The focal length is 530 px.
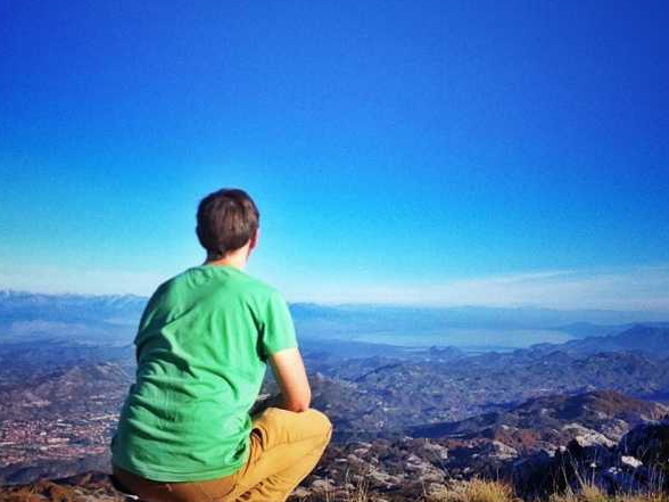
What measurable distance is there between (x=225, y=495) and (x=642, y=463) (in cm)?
738

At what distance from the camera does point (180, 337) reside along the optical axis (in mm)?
2879

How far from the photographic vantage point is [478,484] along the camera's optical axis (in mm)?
6842

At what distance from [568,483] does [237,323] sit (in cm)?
663

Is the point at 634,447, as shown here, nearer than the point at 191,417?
No

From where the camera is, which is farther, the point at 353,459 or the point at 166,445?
the point at 353,459

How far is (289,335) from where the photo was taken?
304cm

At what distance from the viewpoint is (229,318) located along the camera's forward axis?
9.42ft

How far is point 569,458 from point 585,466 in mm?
582

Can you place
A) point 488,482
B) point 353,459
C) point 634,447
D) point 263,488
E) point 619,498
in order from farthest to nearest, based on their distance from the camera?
point 353,459
point 634,447
point 488,482
point 619,498
point 263,488

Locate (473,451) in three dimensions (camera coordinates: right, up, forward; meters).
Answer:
(20.06, -29.17, 78.15)

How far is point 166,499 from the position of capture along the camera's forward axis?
3.16m

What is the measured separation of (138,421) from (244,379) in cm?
61

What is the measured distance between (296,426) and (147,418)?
1024 millimetres

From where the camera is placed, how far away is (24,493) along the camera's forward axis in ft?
50.6

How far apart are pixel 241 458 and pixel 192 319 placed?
954mm

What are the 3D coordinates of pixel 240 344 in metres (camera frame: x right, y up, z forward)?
(-0.52, -0.52, 2.93)

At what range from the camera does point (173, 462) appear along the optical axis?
2934 millimetres

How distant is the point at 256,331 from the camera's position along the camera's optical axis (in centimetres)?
297

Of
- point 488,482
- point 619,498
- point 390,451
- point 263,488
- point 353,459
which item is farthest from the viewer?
point 390,451

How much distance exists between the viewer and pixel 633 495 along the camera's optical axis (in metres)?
6.81

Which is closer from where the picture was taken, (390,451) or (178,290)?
(178,290)

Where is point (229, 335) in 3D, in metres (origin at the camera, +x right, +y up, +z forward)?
(-0.58, -0.46, 2.88)
